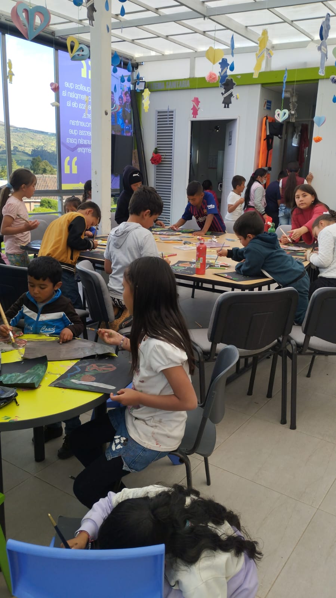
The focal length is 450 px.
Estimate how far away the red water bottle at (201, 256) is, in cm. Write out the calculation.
Edges: (201, 237), (200, 275)
True size: about 26.3 cm
Size in the image = sqrt((201 - 200)^2 + (275 - 237)^2) = 38 px
Distance = focal length * true size / size in the image = 450 * 26.3 / 38 = 311.4 cm
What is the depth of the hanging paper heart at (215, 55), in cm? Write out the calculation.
Edges: (221, 49), (209, 61)
True size: about 20.3 cm
Size in the image = sqrt((221 - 209)^2 + (61 - 49)^2) = 17 px
Distance = focal length * true size / size in the image = 450 * 20.3 / 17 = 537.4 cm
